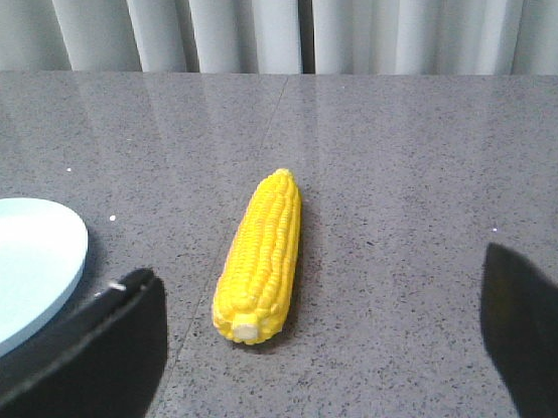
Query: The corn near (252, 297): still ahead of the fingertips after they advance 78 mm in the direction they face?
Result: yes
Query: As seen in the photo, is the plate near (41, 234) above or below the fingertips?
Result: above
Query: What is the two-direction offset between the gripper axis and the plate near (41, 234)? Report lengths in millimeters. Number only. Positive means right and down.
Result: [-237, 132]
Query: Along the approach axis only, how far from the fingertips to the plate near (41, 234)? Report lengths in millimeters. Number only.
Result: 275
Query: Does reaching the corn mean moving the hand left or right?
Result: left
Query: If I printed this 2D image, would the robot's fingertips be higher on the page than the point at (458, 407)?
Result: yes
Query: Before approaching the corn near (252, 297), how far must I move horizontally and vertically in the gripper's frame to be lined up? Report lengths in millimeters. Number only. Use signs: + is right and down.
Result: [-44, 113]
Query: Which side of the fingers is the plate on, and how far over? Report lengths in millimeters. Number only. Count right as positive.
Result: -237
